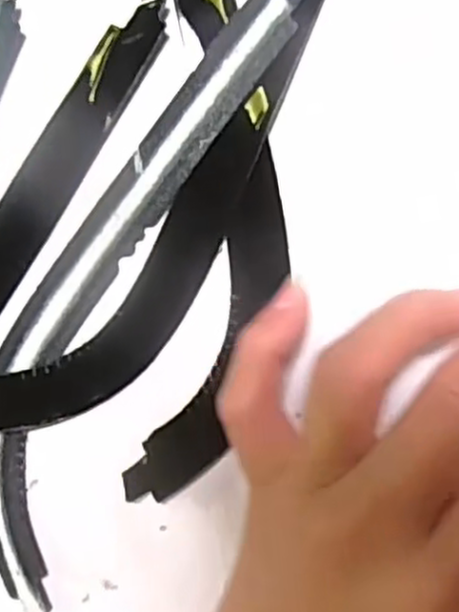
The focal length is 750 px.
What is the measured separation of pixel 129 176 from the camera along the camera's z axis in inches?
8.71

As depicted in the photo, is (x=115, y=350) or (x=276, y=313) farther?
(x=115, y=350)

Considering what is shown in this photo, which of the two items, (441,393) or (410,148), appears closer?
(441,393)

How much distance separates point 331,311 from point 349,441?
5.1 cm

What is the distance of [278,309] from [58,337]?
7.2 centimetres

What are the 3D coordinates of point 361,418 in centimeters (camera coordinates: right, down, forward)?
(3.1, 2.6, 18.0)

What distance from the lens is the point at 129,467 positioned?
232 mm

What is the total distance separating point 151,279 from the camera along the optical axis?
22.5 cm

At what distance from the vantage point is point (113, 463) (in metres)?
0.233

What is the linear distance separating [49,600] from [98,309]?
0.093m

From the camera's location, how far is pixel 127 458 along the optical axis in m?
0.232

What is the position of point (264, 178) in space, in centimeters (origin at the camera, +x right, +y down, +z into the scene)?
(1.0, -3.7, 21.5)

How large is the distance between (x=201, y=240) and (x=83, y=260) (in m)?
0.038

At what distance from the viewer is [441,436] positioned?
6.90 inches

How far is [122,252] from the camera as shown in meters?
0.225

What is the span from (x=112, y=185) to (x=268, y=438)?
87 millimetres

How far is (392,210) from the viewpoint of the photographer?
225 mm

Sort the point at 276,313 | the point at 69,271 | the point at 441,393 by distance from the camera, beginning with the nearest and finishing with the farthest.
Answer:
1. the point at 441,393
2. the point at 276,313
3. the point at 69,271

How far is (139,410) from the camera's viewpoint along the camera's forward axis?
23.1cm

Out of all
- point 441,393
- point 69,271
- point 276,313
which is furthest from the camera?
point 69,271

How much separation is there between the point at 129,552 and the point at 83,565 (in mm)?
16

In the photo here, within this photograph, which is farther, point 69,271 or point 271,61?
point 69,271

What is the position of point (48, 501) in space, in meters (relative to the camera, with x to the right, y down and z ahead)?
(-0.057, 0.061, 0.240)
